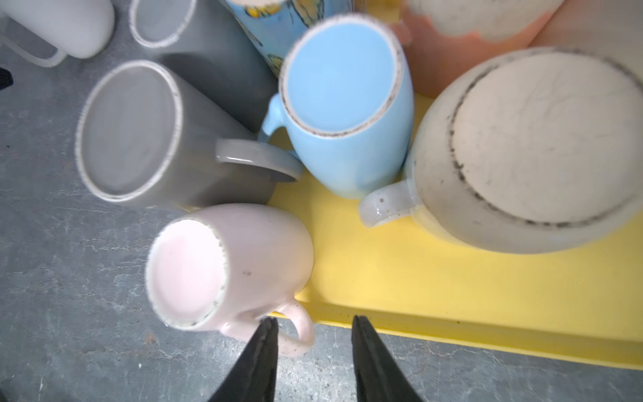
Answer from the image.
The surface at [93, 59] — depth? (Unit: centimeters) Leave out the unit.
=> 32.1
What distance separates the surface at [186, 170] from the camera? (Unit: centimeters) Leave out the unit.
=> 12.0
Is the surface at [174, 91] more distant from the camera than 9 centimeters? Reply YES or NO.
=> YES
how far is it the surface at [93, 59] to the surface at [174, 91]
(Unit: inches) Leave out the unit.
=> 13.7
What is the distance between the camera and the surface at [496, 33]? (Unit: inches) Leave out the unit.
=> 4.7
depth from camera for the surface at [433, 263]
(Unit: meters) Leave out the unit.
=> 0.174
